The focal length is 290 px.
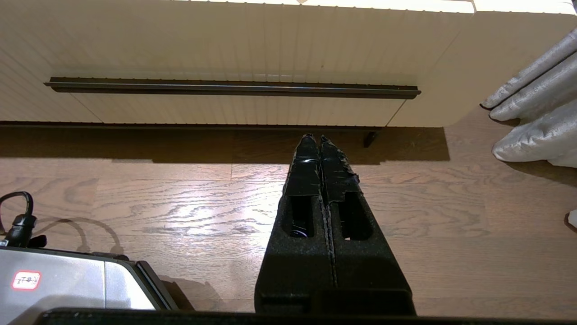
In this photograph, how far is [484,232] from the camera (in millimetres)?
674

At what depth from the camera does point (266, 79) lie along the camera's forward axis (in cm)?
45.3

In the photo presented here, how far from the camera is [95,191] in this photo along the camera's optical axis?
2.251 feet

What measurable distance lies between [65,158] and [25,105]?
0.224 meters

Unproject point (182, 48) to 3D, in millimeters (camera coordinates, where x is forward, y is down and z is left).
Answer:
(390, -154, 146)

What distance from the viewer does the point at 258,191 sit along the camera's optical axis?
27.08 inches

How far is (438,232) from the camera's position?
667mm

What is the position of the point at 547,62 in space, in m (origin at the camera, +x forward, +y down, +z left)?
(0.598, -0.210, -0.527)

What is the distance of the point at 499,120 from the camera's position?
2.585 ft

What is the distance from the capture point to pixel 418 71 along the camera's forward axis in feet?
1.431

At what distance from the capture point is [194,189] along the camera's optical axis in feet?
2.257

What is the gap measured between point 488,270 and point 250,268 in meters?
0.520

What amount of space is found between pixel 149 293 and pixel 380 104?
0.468 m

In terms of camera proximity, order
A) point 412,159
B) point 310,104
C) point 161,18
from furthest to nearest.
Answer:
point 412,159, point 310,104, point 161,18

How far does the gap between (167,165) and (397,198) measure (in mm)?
558

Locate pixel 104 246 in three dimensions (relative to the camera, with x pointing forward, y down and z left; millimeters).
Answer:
(639, 181, 411)

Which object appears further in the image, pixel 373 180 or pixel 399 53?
pixel 373 180

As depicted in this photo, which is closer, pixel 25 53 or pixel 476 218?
pixel 25 53

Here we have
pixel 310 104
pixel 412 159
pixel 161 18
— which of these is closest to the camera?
pixel 161 18

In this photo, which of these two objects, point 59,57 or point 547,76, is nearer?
point 59,57

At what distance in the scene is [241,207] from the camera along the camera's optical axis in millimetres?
671

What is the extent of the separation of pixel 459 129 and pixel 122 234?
867 millimetres

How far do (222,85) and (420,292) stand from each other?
1.878 ft
